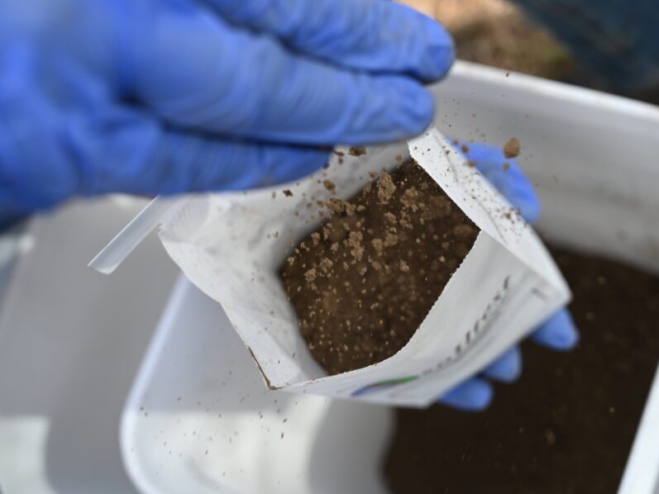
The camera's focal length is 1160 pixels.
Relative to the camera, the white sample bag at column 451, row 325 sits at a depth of 43.9 centimeters.
